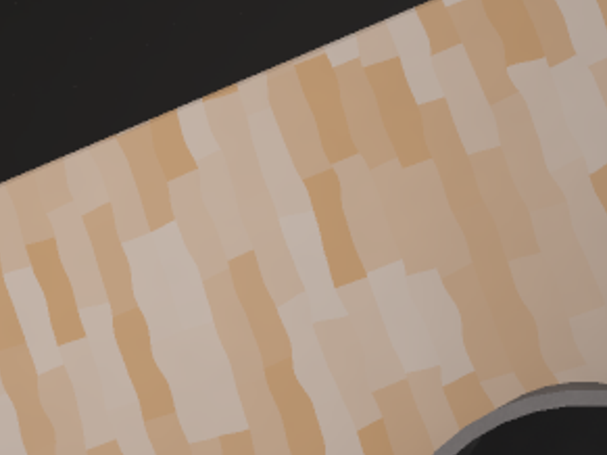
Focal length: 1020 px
Say the depth of the spot at pixel (x=59, y=395).
=> 13.2 inches
camera to the spot at pixel (x=313, y=351) distance pls
=> 12.4 inches
How far back from the lens is the spot at pixel (x=205, y=403)?
=> 12.7 inches
Range to the spot at pixel (x=470, y=211)?
=> 12.2 inches
The spot at pixel (x=76, y=176) — depth?
=> 13.6 inches
How long would a straight line from the spot at pixel (x=76, y=176) to the spot at pixel (x=59, y=395) be?
=> 2.8 inches
Length of the straight line joining the spot at pixel (x=313, y=351) and the spot at pixel (x=205, y=403)?
=> 1.5 inches
